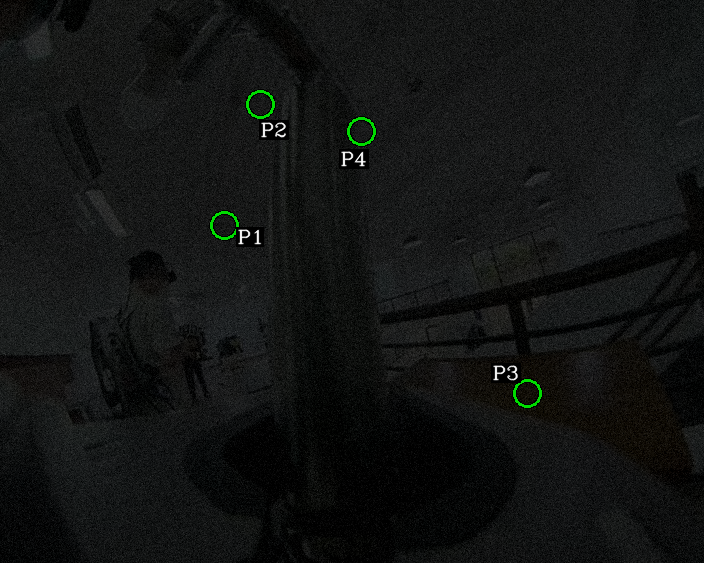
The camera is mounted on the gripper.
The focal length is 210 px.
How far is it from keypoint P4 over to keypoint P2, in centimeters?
158 centimetres
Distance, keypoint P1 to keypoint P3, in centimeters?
492 centimetres
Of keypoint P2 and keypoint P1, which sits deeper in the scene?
keypoint P1
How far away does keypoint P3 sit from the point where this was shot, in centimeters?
47 centimetres
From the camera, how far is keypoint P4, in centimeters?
288 centimetres
